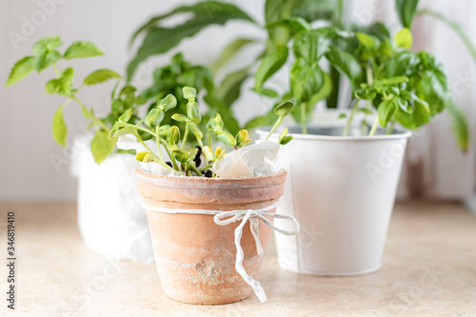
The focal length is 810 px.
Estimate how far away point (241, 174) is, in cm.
59.2
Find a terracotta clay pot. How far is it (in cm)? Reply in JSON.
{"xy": [202, 238], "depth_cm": 58.8}
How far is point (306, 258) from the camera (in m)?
0.69
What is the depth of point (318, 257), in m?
0.68
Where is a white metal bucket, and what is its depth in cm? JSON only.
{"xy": [338, 199], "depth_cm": 66.6}
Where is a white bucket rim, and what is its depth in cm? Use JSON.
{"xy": [340, 138], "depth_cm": 65.4}
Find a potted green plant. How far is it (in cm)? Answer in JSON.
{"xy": [353, 143], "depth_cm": 65.7}
